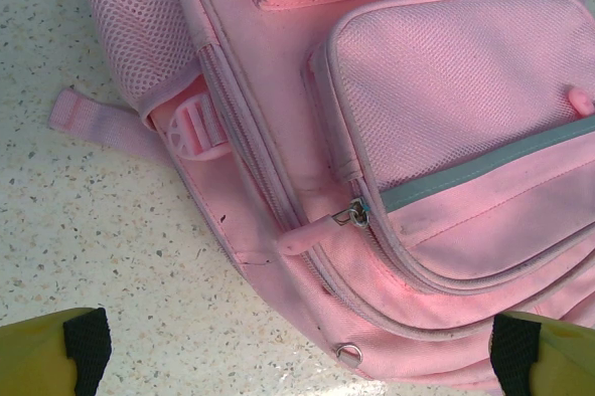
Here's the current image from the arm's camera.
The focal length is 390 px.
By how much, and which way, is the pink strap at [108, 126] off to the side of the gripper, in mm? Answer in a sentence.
Relative to the jaws, the side-to-side position of the pink strap at [108, 126] is 120 mm to the left.
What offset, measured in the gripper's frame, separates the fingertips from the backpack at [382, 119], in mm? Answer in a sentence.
I can touch the backpack at [382, 119] with my fingertips by moving 38 mm to the right, 19 mm up and 107 mm forward.
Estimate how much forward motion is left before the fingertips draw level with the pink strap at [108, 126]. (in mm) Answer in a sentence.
The approach-axis offset between the TCP and the pink strap at [108, 126] is 168 mm.
